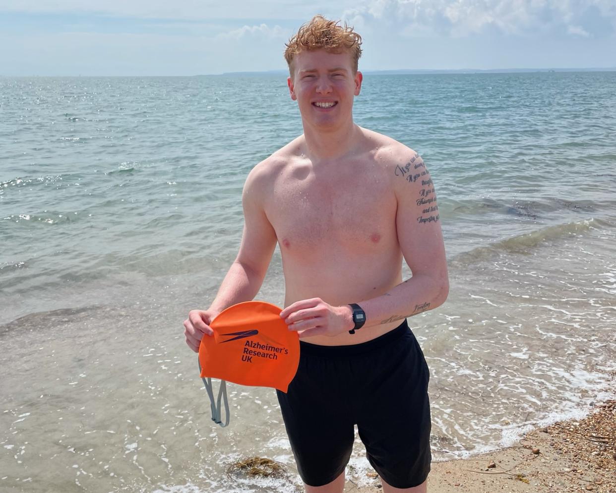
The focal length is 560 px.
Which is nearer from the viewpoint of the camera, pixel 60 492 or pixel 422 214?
pixel 422 214

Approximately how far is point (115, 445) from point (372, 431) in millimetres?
2363

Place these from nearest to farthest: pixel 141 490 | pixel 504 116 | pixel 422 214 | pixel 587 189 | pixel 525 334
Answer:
pixel 422 214 → pixel 141 490 → pixel 525 334 → pixel 587 189 → pixel 504 116

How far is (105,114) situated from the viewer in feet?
107

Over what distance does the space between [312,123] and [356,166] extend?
234mm

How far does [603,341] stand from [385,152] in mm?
3660

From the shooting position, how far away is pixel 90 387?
456 cm

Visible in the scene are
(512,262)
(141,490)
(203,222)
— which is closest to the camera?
(141,490)

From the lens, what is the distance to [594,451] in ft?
10.7

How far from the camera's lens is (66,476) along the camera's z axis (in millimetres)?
3564

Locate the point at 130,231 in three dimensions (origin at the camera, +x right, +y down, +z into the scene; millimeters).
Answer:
(-2838, -234, 8922)

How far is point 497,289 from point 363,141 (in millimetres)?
4436

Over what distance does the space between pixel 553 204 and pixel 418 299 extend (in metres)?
9.10

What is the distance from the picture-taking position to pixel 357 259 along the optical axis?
2.17 meters

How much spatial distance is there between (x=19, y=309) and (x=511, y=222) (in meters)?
7.13

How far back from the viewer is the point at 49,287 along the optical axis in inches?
268

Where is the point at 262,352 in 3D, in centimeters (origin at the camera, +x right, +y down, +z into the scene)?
(-16, 38, 203)

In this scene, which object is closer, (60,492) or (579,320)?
(60,492)

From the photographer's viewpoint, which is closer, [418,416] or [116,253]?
[418,416]

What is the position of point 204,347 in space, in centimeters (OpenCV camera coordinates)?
(-38, 37, 204)

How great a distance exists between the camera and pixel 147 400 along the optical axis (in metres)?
4.34

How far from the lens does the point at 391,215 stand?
210 centimetres

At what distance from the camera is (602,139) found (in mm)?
18172
